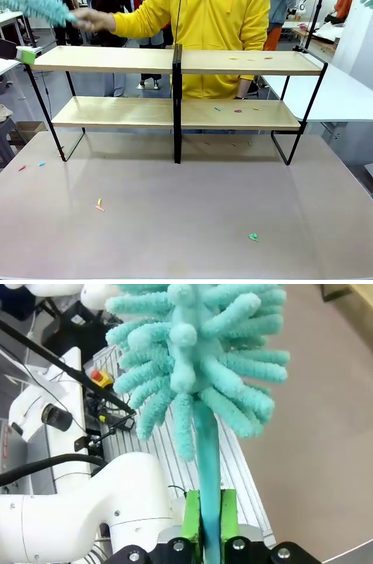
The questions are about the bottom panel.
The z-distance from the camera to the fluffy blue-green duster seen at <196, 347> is 92 millimeters.
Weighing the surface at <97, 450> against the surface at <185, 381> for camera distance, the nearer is the surface at <185, 381>.
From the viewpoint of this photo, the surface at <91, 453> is 988 millimeters away.
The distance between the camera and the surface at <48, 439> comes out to 1040 millimeters.
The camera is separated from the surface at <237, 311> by 83 millimeters.
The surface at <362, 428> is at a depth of 512 millimeters.
